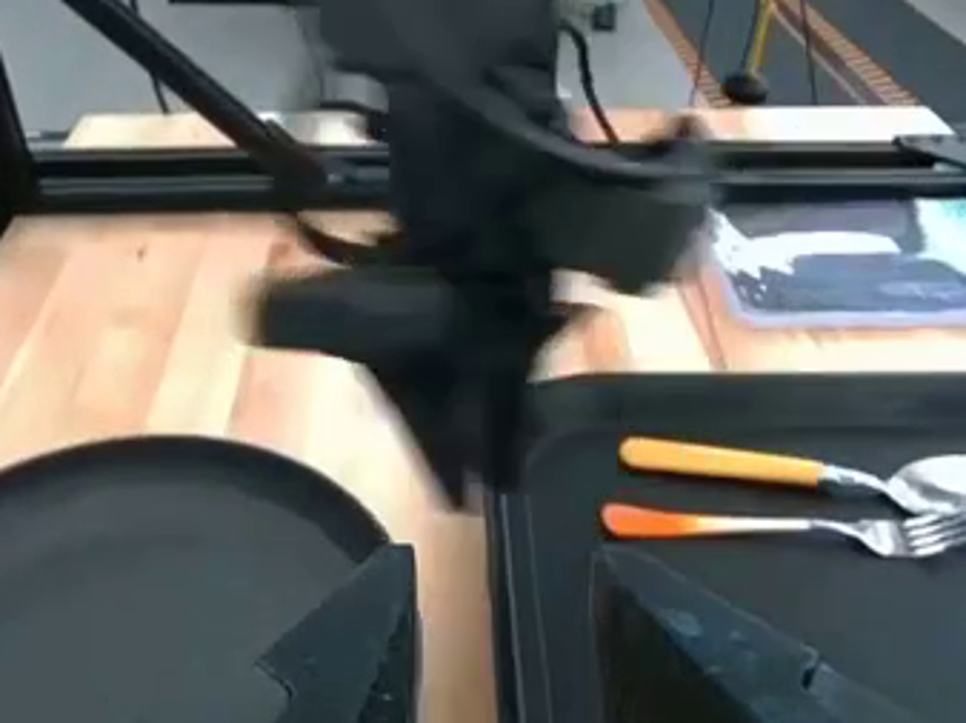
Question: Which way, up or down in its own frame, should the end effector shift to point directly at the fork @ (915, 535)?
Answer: down

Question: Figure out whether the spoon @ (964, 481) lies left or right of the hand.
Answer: right

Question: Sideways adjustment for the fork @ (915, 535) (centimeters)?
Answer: 22.5 cm right

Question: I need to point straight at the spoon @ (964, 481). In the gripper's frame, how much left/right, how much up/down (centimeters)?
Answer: 25.7 cm right, 13.3 cm down

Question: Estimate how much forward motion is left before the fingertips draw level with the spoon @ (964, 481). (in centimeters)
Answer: 32.6 cm

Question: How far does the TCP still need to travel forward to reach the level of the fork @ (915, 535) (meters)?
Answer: 0.303 m

